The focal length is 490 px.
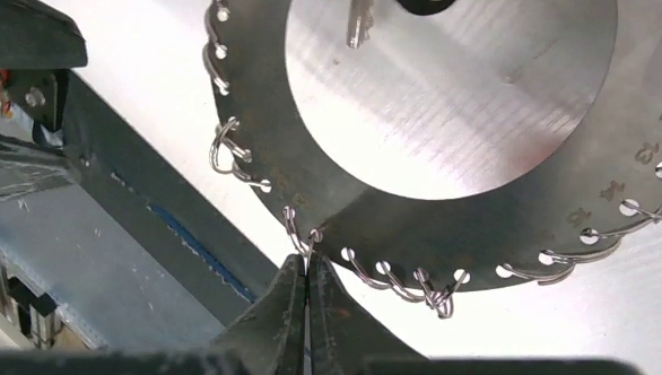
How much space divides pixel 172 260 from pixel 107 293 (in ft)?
0.638

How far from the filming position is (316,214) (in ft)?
0.469

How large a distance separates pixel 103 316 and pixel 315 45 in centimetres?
51.7

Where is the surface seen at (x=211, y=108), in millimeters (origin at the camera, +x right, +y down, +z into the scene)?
(-62, -41, 253)

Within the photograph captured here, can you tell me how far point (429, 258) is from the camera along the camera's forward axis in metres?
0.129

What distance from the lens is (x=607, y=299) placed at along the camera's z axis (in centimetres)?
18.9

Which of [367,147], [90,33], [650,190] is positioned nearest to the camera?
[650,190]

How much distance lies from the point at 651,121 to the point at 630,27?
2.1 cm

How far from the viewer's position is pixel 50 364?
32 millimetres

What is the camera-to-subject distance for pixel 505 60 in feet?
0.524

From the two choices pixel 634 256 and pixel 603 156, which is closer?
pixel 603 156

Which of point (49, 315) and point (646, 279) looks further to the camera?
point (49, 315)

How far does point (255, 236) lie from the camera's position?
0.297m

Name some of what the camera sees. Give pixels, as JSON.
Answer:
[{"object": "keyring", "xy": [511, 235]}]

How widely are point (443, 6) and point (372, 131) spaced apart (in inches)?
2.37

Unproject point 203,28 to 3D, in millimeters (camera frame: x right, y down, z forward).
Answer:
(-59, -73, 225)

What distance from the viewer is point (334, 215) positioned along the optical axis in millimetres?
141

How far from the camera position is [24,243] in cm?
59.1
